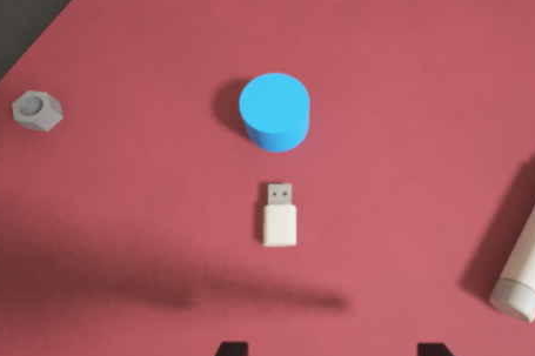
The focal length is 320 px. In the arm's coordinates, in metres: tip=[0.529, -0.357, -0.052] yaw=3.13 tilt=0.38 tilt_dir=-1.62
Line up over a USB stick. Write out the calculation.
USB stick: pixel (280, 216)
Spot straight below the gripper: (326, 339)
Gap right in the picture ≈ -0.023 m
Gap up in the picture ≈ 0.058 m
Picture right, in the arm's axes = (cos(yaw), sin(yaw)) = (cos(3.13), sin(3.13)) = (-1.000, 0.012)
Picture up, in the arm's axes = (-sin(yaw), cos(yaw)) = (-0.012, -1.000)
Move = gap right × picture right + gap up × picture up = -0.023 × (-1.000, 0.012) + 0.058 × (-0.012, -1.000) = (0.022, -0.058) m
Target = tip + move = (0.529, -0.357) + (0.022, -0.058) = (0.551, -0.415) m
Distance to move = √(0.022² + (-0.058)²) = 0.062 m
Lined up to begin with (within 0.02 m)? 0.062 ≥ 0.02, so no
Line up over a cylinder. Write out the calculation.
Cylinder: pixel (275, 112)
Spot straight below the gripper: (326, 339)
Gap right in the picture ≈ -0.025 m
Gap up in the picture ≈ 0.109 m
Picture right, in the arm's axes = (cos(yaw), sin(yaw)) = (cos(3.13), sin(3.13)) = (-1.000, 0.012)
Picture up, in the arm's axes = (-sin(yaw), cos(yaw)) = (-0.012, -1.000)
Move = gap right × picture right + gap up × picture up = -0.025 × (-1.000, 0.012) + 0.109 × (-0.012, -1.000) = (0.024, -0.109) m
Target = tip + move = (0.529, -0.357) + (0.024, -0.109) = (0.553, -0.466) m
Distance to move = √(0.024² + (-0.109)²) = 0.112 m
Lined up to begin with (within 0.02 m)? 0.112 ≥ 0.02, so no
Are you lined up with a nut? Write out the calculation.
Nut: pixel (33, 106)
Spot straight below the gripper: (326, 339)
Gap right in the picture ≈ -0.166 m
Gap up in the picture ≈ 0.123 m
Picture right, in the arm's axes = (cos(yaw), sin(yaw)) = (cos(3.13), sin(3.13)) = (-1.000, 0.012)
Picture up, in the arm's axes = (-sin(yaw), cos(yaw)) = (-0.012, -1.000)
Move = gap right × picture right + gap up × picture up = -0.166 × (-1.000, 0.012) + 0.123 × (-0.012, -1.000) = (0.165, -0.125) m
Target = tip + move = (0.529, -0.357) + (0.165, -0.125) = (0.694, -0.482) m
Distance to move = √(0.165² + (-0.125)²) = 0.207 m
Lined up (within 0.02 m)? 0.207 ≥ 0.02, so no
